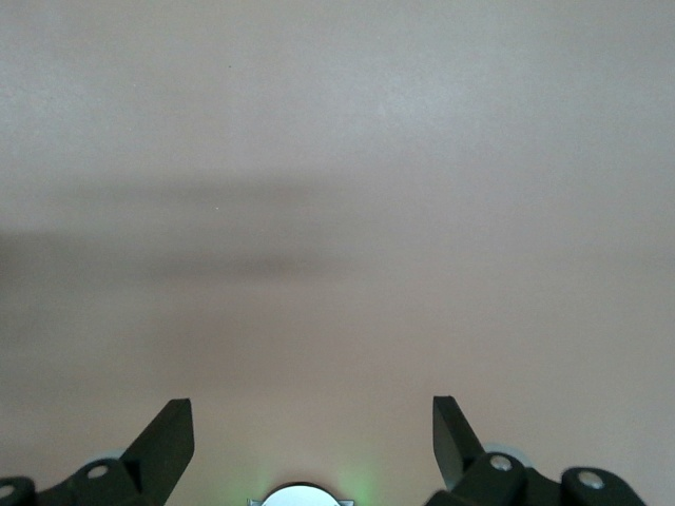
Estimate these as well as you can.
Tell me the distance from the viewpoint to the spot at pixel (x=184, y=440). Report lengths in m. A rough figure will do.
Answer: 0.14
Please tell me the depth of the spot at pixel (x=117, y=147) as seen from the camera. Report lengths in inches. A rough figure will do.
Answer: 22
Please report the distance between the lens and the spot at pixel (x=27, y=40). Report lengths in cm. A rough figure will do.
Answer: 51
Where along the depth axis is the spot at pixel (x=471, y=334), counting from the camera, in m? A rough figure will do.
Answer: 0.64
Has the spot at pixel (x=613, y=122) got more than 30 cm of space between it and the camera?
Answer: yes
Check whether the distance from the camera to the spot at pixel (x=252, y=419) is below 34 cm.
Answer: no
